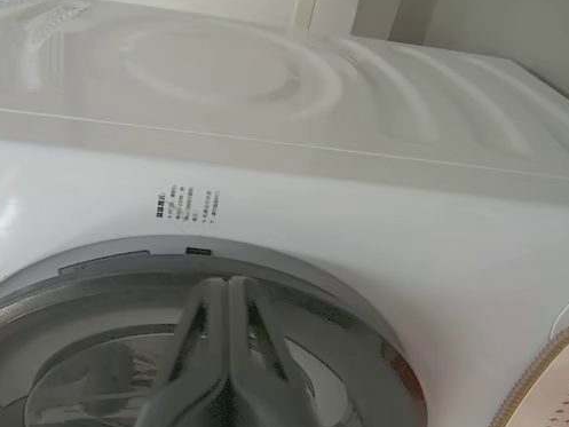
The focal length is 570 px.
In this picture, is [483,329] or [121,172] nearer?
[121,172]

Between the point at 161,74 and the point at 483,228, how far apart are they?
0.344m

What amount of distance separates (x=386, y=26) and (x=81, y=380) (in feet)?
3.263

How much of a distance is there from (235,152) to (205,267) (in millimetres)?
96

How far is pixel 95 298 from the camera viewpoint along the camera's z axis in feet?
1.381

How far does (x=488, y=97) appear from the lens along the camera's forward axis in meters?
0.740

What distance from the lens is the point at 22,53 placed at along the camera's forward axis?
556 millimetres

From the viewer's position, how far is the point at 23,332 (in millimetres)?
436

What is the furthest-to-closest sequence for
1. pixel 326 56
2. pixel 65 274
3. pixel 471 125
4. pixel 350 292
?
pixel 326 56, pixel 471 125, pixel 350 292, pixel 65 274

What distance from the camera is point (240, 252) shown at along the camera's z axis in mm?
450

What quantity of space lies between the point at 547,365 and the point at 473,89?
365 millimetres

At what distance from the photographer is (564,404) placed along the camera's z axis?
574mm

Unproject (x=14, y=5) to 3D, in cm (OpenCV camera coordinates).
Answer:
(-36.0, -27.8, 72.1)

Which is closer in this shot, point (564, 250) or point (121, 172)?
point (121, 172)

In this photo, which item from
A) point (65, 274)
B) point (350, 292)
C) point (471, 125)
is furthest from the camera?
point (471, 125)

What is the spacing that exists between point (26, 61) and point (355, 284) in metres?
0.385

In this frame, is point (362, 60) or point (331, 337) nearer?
point (331, 337)

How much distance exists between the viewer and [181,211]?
1.459 feet

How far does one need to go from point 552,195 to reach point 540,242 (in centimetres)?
4.0

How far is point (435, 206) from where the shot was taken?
473 millimetres

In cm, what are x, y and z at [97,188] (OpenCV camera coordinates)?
(-14.7, -2.0, 42.6)

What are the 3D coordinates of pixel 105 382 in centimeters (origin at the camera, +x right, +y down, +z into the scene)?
(-18.4, 17.4, 54.7)

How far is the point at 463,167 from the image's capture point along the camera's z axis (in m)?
0.510
